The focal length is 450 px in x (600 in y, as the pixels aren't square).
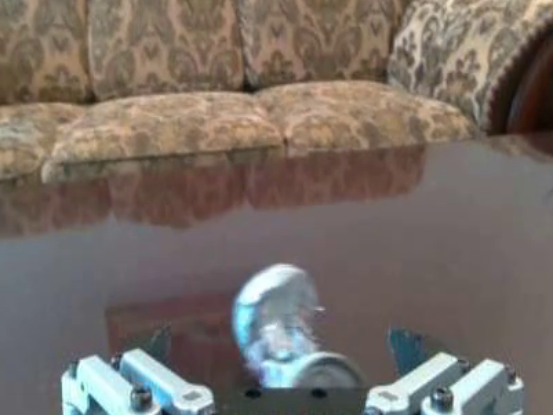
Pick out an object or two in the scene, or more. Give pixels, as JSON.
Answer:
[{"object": "crushed clear cup", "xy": [276, 332]}]

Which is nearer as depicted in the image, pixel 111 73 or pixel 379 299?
pixel 379 299

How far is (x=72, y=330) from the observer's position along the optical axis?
344mm

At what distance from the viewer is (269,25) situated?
152.7cm

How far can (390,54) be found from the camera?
1607 millimetres

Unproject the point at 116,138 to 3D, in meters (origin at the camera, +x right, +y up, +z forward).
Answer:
(-0.360, 0.117, 0.988)

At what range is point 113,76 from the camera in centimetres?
145.8

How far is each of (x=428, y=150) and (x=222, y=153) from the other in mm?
446

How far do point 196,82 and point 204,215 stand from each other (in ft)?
3.388

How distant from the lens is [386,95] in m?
1.262

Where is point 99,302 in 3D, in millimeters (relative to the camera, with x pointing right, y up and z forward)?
(-151, -61, 378)

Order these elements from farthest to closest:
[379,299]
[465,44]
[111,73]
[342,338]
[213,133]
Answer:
[111,73] > [465,44] > [213,133] > [379,299] > [342,338]

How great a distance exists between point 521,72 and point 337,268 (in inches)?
37.09

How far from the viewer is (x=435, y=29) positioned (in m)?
1.407

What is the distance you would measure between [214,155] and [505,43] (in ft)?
2.442

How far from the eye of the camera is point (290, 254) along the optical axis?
44.6cm

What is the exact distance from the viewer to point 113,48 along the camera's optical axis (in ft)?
4.775

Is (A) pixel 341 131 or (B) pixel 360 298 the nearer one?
(B) pixel 360 298
